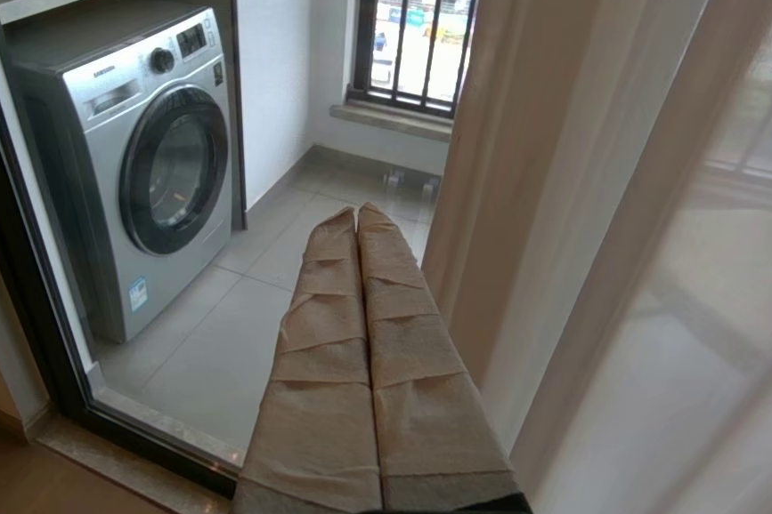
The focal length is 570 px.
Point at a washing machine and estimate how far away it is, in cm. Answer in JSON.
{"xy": [121, 68], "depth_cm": 132.2}
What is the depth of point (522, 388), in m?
0.544
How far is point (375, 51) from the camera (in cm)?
225.5
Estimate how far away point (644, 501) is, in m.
0.615
